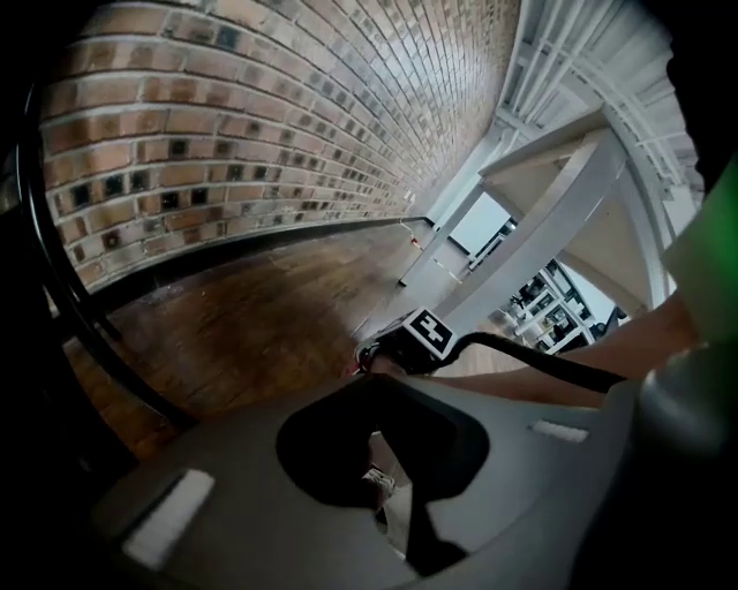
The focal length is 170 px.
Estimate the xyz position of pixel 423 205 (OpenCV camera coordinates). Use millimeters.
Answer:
(864, -1413, 2626)

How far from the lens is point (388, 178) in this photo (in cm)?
108.0

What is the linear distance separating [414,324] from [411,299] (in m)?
0.843

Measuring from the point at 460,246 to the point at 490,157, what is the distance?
1.929 metres

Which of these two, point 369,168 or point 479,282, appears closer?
point 479,282

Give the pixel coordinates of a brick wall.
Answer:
[232,140]

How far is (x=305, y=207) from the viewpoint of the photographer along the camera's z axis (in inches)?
27.51

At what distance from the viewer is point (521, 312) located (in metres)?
2.579

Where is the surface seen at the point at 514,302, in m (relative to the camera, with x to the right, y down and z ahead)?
(2.925, 0.223, 2.955)

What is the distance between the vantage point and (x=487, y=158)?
2.534 metres

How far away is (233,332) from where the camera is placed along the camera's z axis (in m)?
0.406

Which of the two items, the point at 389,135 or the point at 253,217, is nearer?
the point at 253,217

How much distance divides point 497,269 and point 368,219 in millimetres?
1293

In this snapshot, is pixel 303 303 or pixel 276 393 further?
pixel 303 303

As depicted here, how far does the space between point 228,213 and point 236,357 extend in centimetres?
42.7

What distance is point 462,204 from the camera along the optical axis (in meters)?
0.773

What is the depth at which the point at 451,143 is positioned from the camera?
4.801ft

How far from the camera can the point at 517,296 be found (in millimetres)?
2979
